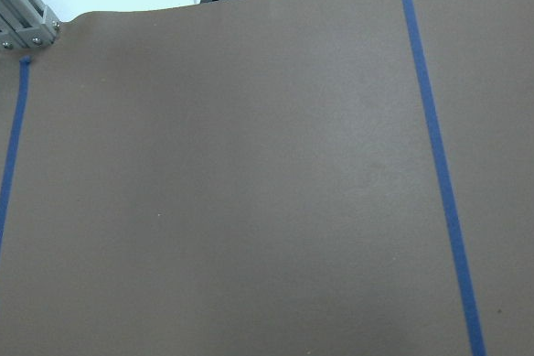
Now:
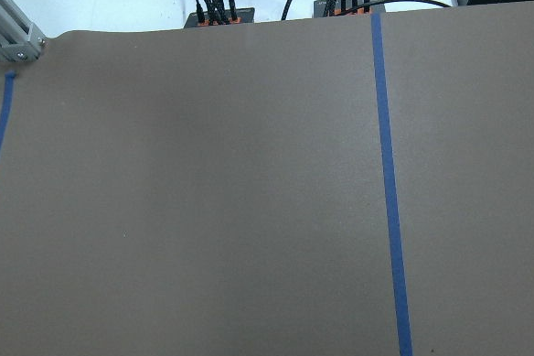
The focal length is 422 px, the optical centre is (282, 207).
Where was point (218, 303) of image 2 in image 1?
[264, 277]
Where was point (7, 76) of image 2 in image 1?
[22, 62]
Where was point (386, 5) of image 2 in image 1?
out of view
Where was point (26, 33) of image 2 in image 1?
[41, 15]
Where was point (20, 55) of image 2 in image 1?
[35, 40]
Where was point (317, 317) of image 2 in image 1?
[373, 284]
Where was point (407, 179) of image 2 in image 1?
[454, 136]
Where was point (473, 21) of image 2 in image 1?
out of view
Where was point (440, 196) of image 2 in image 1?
[491, 151]
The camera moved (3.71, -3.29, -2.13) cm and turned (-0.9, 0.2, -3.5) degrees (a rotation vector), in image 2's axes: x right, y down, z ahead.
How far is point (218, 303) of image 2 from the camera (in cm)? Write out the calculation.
Match in image 1: (264, 277)
Lens distortion: small
Without the rotation = (264, 277) rotated by (0.9, -0.2, 3.5) degrees = (259, 269)
Shift in x = 259 - 218 = 41 px
Pixels from centre = 259 - 282 = -23 px
Depth = (focal length × move right - pixels from centre × move ahead) / shift = (422 × 3.71 - (-23) × (-2.13)) / 41 = (1565.62 - 48.99) / 41 = 1516.63 / 41 = 37.0 cm
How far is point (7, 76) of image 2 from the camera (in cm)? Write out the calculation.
Match in image 1: (22, 62)
Lens distortion: small
Without the rotation = (22, 62) rotated by (0.9, -0.2, 3.5) degrees = (28, 38)
Shift in y = 38 - 76 = -38 px
Pixels from centre = 38 - 207 = -169 px
Depth = (focal length × move down - pixels from centre × move ahead) / shift = (422 × (-3.29) - (-169) × (-2.13)) / (-38) = (-1388.38 - 359.97) / (-38) = -1748.35 / (-38) = 46.0 cm
